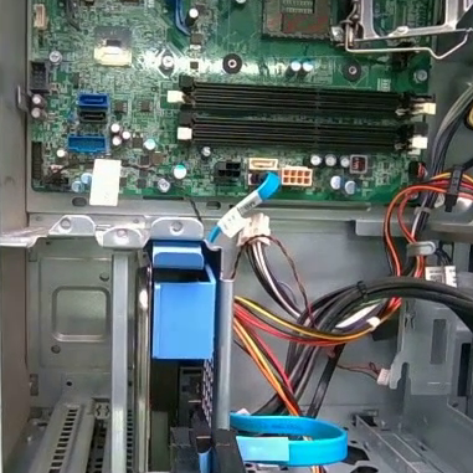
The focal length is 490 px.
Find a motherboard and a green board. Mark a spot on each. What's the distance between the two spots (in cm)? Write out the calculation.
Motherboard: pixel (202, 71), depth ~ 29.6 cm
Green board: pixel (126, 13), depth ~ 28.9 cm
Difference in the image plane ~ 5.6 cm
Depth difference = 29.6 - 28.9 = 0.7 cm
Distance = sqrt(difference in the image plane**2 + depth difference**2) = sqrt(5.6**2 + 0.7**2) = 5.6 cm
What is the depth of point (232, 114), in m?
0.29
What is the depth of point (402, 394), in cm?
33.7
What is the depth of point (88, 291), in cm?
31.8
